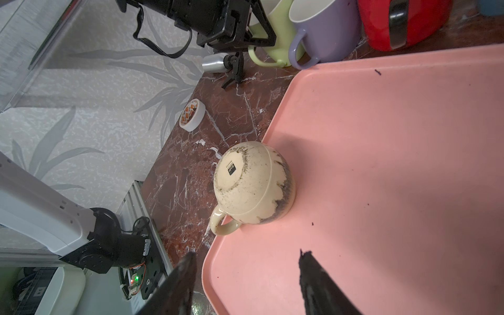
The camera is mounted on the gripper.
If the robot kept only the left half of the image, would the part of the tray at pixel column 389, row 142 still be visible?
No
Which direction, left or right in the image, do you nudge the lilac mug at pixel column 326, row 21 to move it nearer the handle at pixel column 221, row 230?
Left
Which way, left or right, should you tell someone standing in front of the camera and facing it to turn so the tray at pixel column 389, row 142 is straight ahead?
Left
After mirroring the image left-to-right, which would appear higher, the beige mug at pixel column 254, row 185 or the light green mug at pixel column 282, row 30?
The light green mug
